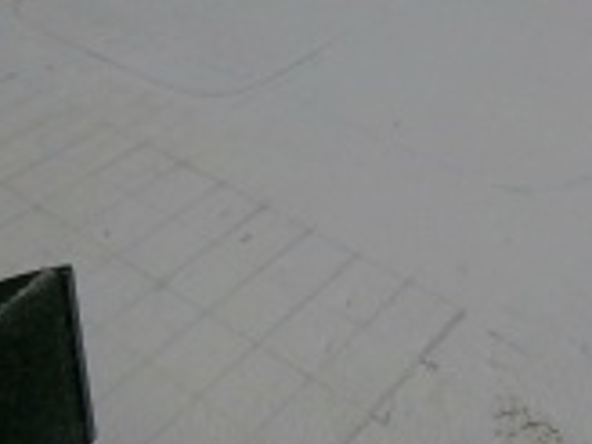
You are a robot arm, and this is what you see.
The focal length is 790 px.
Question: What is the depth value of point (456, 171) in metres?
Answer: 0.284 metres

Question: How far off is point (138, 102) from whoever took this picture in metres?
Answer: 0.319 metres

Question: From the camera's point of view, which is nearer: point (431, 424) or the gridded white mat at (355, 160)?
Answer: point (431, 424)

Question: Which has the larger distance to the camera, point (1, 333) or point (445, 366)?
Answer: point (445, 366)

Question: If I'm looking through this camera, how far away is point (481, 388) in metres?
Answer: 0.208 metres

Question: Where along the depth axis is point (416, 431), counting from the camera in metres?
Answer: 0.197 metres

Question: How much distance lies between point (138, 102) and the gridded white mat at (355, 160), point to point in metres?
Answer: 0.092 metres

Question: Please give distance of point (416, 431) from point (431, 424). (in metres)
Answer: 0.005 metres

